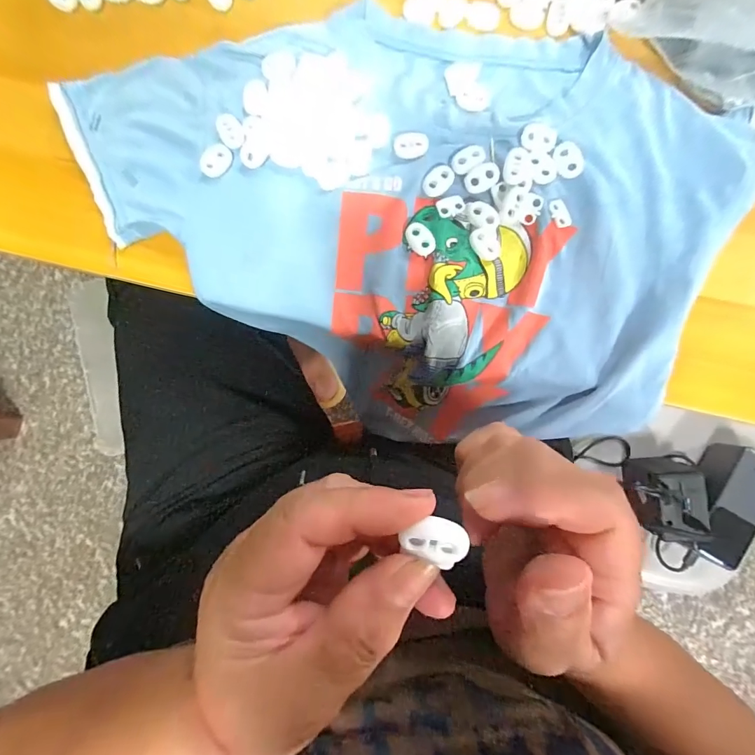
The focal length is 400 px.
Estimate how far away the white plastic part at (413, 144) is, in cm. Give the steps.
Edges: (392, 145), (429, 145)
Real size ≈ 2.4 cm
Size in the image = 429 - 392 = 37 px
Distance = focal length · real size / size in the image = 400 · 2.4 / 37 = 25.9 cm
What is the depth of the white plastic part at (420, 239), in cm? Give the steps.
Edges: (420, 222), (420, 256)
Real size ≈ 2.2 cm
Size in the image = 256 - 222 = 34 px
Distance = focal length · real size / size in the image = 400 · 2.2 / 34 = 25.9 cm
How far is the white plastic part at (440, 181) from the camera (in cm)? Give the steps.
Edges: (425, 194), (451, 168)
Real size ≈ 2.4 cm
Size in the image = √((451 - 425)² + (194 - 168)²) = 37 px
Distance = focal length · real size / size in the image = 400 · 2.4 / 37 = 25.9 cm
